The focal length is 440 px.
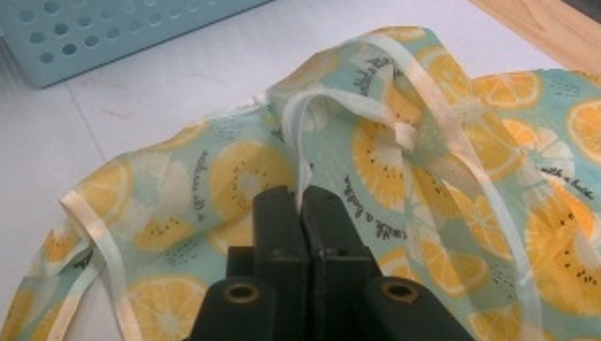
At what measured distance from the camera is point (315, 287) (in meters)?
0.079

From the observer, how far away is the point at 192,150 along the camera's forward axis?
0.682 ft

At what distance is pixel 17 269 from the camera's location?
0.664 ft

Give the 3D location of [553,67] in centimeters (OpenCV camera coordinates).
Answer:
(17.5, -7.1, 33.0)

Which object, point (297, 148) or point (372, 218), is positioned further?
point (372, 218)

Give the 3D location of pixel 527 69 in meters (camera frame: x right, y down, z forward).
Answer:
(0.156, -0.069, 0.325)

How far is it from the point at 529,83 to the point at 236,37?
19.7 centimetres

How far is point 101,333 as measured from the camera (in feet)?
0.617

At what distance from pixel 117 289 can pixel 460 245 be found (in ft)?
0.495

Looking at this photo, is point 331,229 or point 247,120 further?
point 247,120

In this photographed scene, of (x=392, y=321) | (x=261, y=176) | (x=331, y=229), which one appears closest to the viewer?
(x=392, y=321)

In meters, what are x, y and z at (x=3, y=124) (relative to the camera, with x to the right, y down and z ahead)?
(-0.185, -0.029, 0.255)

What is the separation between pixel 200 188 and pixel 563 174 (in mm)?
207

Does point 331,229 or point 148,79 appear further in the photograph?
point 148,79

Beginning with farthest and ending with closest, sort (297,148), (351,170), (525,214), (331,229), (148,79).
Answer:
(148,79), (525,214), (351,170), (297,148), (331,229)

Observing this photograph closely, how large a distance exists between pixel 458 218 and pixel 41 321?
0.622ft

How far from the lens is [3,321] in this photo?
7.35 inches

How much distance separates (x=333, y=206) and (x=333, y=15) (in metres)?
0.276

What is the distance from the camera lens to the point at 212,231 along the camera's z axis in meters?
0.220

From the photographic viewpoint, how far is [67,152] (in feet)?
0.811

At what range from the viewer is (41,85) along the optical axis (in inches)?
10.72

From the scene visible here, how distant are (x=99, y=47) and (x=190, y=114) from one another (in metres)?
0.076

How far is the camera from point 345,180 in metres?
0.154
